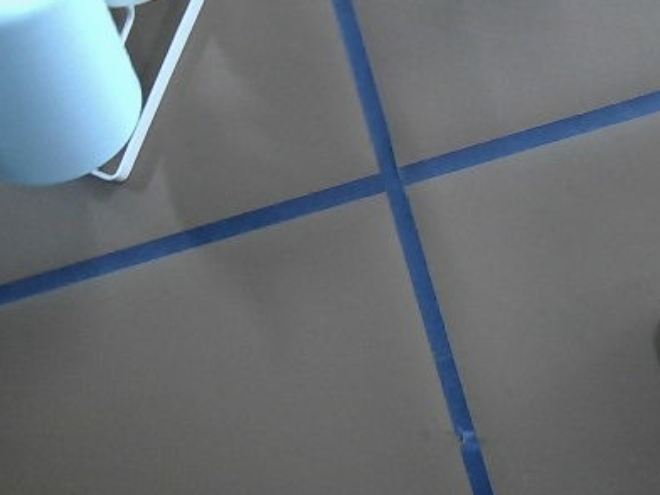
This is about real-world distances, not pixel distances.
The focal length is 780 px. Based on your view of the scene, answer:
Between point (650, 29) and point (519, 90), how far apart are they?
0.235 feet

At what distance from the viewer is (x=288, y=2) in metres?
0.398

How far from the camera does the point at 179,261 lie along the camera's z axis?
1.314 feet

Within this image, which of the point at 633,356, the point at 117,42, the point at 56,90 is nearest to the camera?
the point at 56,90

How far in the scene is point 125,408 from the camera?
0.401 meters

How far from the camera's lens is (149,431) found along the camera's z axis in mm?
400

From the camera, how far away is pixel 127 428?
1.315 ft

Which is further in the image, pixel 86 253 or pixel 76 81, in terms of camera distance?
pixel 86 253

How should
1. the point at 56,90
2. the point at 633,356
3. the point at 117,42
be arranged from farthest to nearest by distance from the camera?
the point at 633,356, the point at 117,42, the point at 56,90

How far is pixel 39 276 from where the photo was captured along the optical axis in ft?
1.330

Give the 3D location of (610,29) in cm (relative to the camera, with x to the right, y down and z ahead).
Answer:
(14.0, -10.9, 38.7)

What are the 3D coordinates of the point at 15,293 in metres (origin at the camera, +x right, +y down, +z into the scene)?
(-0.161, 0.024, 0.406)

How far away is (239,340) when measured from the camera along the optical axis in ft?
1.304

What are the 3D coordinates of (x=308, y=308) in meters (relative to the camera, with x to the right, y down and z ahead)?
(-0.011, 0.031, 0.395)

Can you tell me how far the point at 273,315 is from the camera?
0.397 metres

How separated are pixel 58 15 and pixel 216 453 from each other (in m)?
0.229

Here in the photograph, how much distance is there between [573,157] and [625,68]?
0.169 feet

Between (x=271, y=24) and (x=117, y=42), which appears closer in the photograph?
(x=117, y=42)

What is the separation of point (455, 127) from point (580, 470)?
181 mm

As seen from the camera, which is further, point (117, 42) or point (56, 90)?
point (117, 42)

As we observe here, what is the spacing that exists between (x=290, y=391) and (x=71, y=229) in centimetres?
13.9

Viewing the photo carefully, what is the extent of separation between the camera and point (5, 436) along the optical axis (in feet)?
1.329
